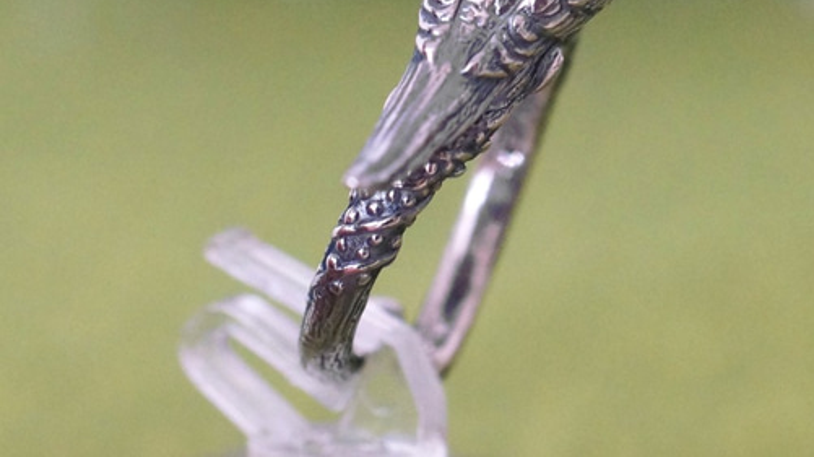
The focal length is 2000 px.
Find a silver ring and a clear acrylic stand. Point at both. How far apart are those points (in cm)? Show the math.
Silver ring: pixel (494, 41), depth ≈ 6.8 cm
Clear acrylic stand: pixel (272, 337), depth ≈ 8.1 cm
Gap in the image plane ≈ 1.5 cm
Depth gap = 8.1 − 6.8 = 1.3 cm
Straight-line distance = √(gap in the image plane² + depth gap²) = √(1.5² + 1.3²) = 2.0 cm
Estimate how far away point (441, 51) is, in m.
0.068
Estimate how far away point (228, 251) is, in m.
0.083
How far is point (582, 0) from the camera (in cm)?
6.8
